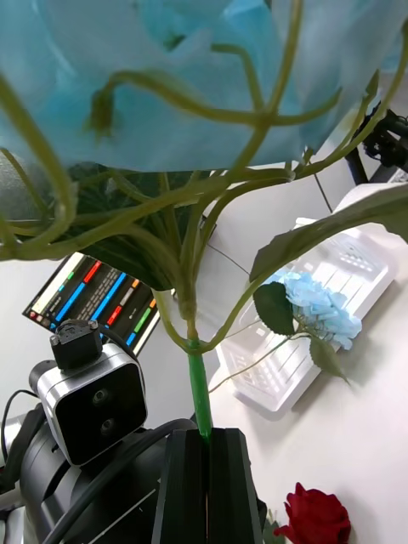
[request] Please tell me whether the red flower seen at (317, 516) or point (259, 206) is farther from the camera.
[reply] point (259, 206)
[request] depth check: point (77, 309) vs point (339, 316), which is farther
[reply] point (77, 309)
